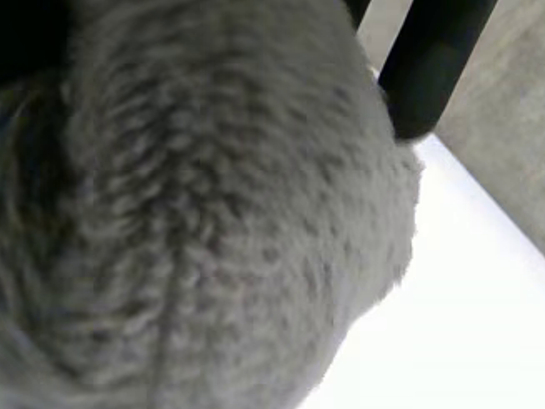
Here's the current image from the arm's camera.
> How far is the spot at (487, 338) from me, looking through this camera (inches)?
11.9
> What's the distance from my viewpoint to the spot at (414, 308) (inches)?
10.3
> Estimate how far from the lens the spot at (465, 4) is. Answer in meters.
0.121
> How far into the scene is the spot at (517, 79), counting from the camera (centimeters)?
60.2
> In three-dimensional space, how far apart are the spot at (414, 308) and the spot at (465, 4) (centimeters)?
16.1
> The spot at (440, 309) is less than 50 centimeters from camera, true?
Yes
